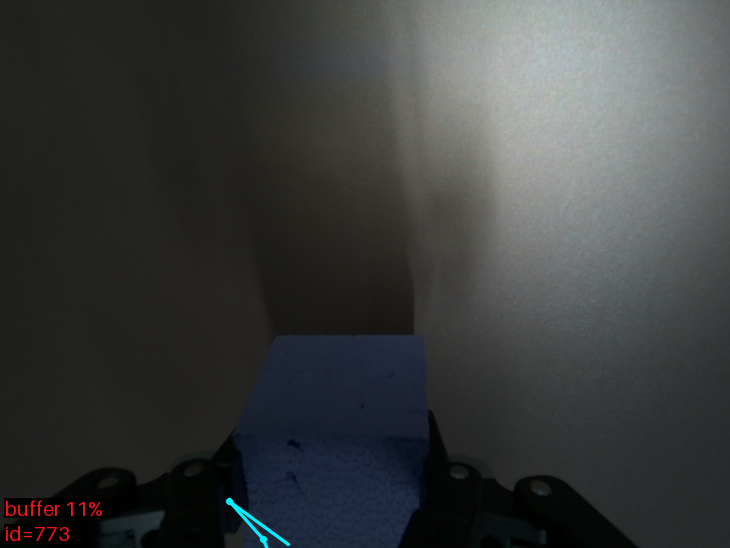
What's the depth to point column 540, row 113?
About 161 millimeters.
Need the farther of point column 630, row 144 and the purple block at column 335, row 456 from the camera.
Point column 630, row 144, it's more distant.
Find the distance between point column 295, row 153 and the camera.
Around 186 millimeters.
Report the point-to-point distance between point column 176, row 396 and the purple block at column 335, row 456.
I get 157 millimeters.
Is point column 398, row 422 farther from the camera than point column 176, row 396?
No.
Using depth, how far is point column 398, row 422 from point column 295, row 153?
Looks like 118 millimeters.
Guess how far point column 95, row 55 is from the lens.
Roughly 192 millimeters.
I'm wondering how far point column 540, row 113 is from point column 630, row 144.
I get 34 millimeters.
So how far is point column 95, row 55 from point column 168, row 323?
About 127 millimeters apart.
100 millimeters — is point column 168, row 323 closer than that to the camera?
No.
